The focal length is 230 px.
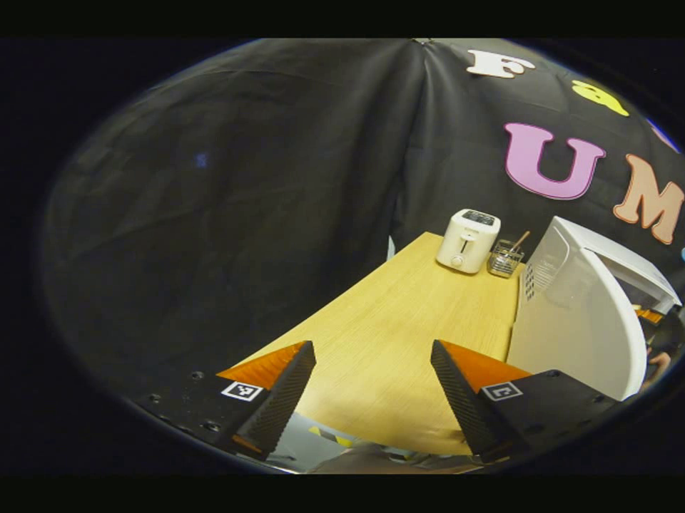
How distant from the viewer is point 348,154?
1.693 feet

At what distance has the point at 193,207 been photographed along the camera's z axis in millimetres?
335

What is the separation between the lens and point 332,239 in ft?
2.050

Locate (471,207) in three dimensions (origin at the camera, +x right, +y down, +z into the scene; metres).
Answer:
(0.404, -0.181, 0.626)

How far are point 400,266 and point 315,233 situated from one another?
23.3 centimetres

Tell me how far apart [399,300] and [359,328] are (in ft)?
0.377

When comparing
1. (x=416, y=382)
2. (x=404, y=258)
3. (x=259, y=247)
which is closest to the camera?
(x=416, y=382)

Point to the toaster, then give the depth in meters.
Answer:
(467, 241), 0.468 meters

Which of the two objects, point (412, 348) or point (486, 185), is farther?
point (486, 185)

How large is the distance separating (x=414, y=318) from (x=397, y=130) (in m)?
0.599

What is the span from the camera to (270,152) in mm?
389

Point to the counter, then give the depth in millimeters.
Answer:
[403, 321], 376 millimeters

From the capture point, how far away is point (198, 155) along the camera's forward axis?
0.296 m

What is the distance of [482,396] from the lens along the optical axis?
6.1 centimetres

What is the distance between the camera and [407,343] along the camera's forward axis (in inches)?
12.94

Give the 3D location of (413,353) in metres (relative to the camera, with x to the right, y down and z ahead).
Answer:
(0.106, 0.172, 0.312)

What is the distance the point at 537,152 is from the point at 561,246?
1.223ft

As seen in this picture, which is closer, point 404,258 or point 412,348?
point 412,348

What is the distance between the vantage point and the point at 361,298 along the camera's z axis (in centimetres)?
42.9
